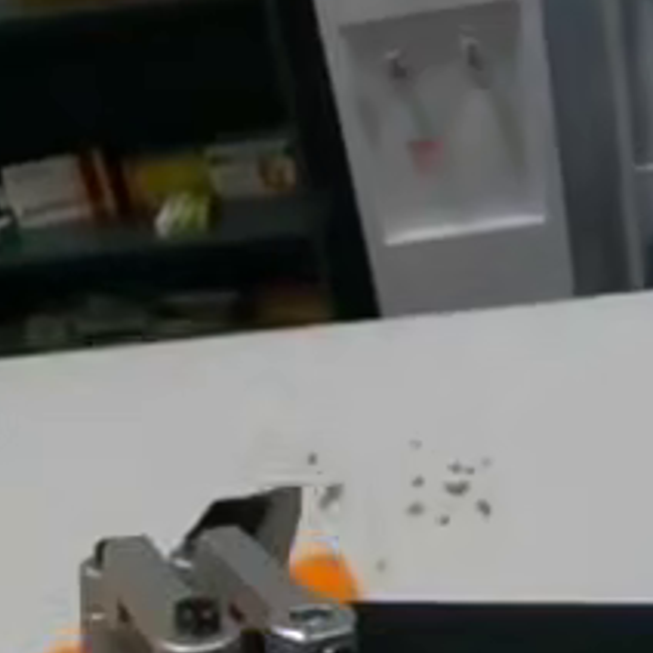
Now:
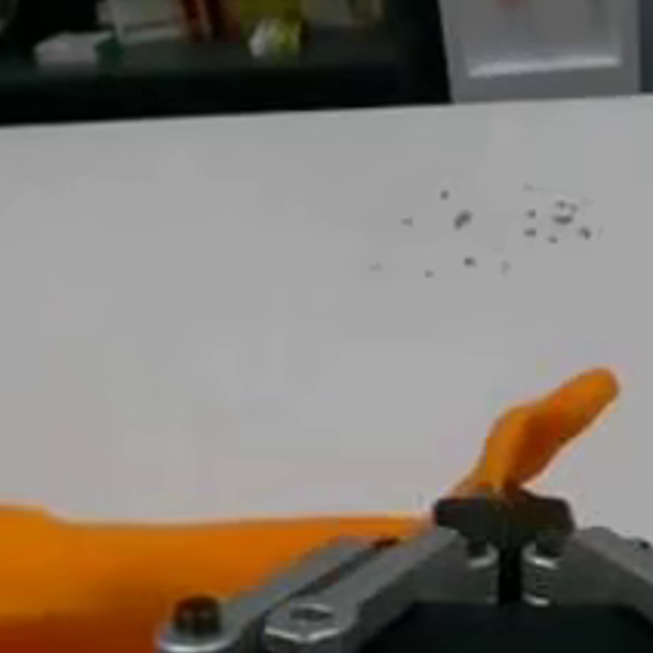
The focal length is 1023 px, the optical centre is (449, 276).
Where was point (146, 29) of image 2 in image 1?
[47, 211]
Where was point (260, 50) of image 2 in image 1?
[166, 229]
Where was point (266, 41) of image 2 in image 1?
[173, 218]
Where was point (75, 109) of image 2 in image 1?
out of view
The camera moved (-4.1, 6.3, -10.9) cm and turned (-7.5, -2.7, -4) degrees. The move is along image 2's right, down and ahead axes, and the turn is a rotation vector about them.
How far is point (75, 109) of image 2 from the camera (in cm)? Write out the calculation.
Same point in image 1: out of view, so can't triangulate
Depth ≈ 191.3 cm
